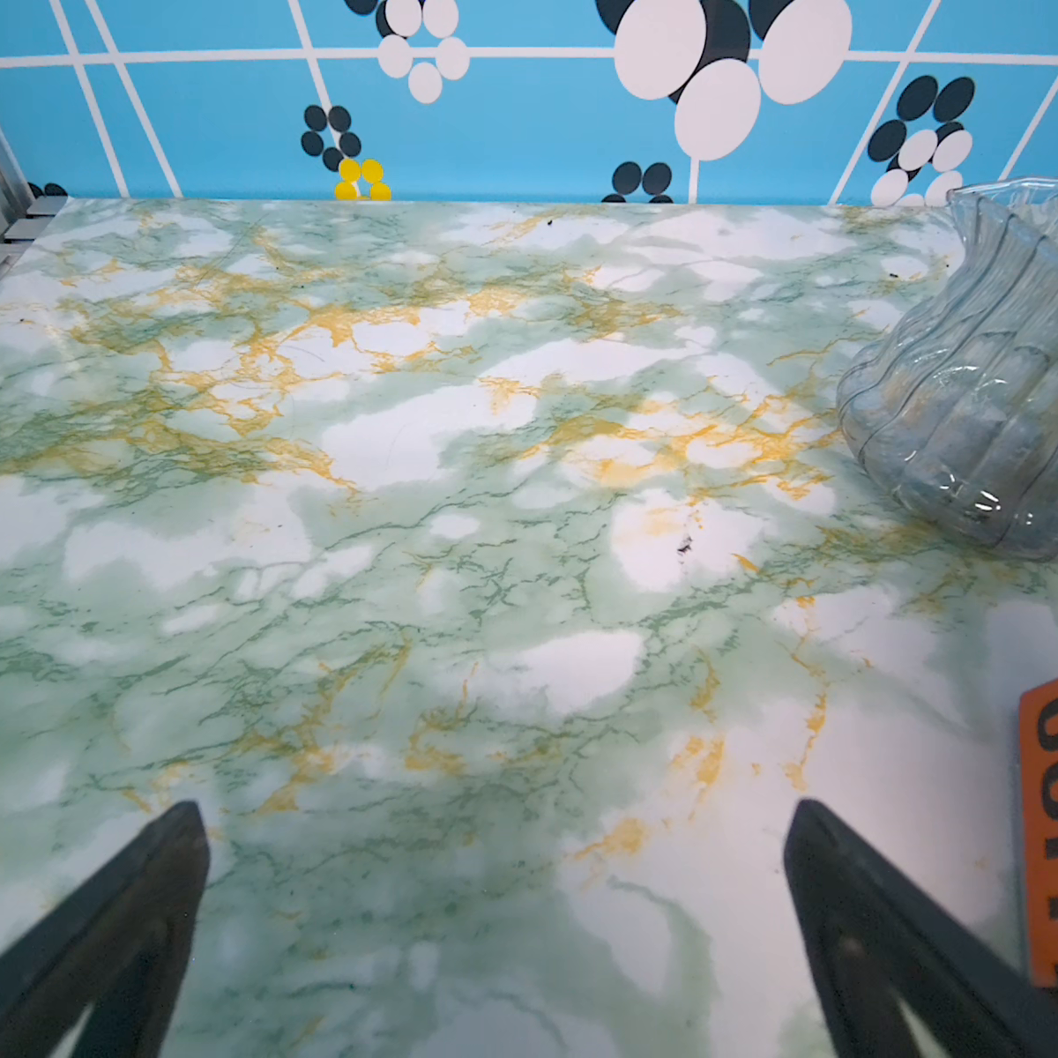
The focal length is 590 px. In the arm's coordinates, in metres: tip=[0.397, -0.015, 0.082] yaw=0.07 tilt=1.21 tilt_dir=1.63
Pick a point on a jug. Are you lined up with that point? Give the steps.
Jug: pixel (1055, 365)
Where the gripper would land if lowered vertically: (479, 919)
Error right in the picture: about 0.175 m
Error up in the picture: about 0.119 m
Picture right, in the arm's axes = (cos(yaw), sin(yaw)) = (cos(0.07), sin(0.07)) = (0.998, 0.070)
Picture up, in the arm's axes = (-sin(yaw), cos(yaw)) = (-0.070, 0.998)
Move = error right * picture right + error up * picture up = 0.175 * (0.998, 0.070) + 0.119 * (-0.070, 0.998) = (0.166, 0.131) m
Target = tip + move = (0.397, -0.015) + (0.166, 0.131) = (0.563, 0.116) m
Distance to move = sqrt(0.166^2 + 0.131^2) = 0.211 m
Lined up (within 0.02 m)? 0.211 >= 0.02, so no
